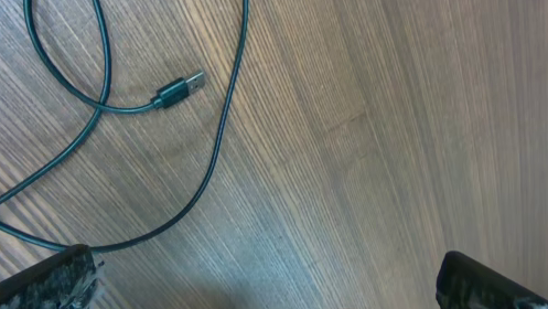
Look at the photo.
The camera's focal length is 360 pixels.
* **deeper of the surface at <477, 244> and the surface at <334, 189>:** the surface at <477, 244>
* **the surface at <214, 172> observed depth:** 24.3 cm
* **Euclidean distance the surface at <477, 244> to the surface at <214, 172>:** 35.3 cm
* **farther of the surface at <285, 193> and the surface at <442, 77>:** the surface at <442, 77>
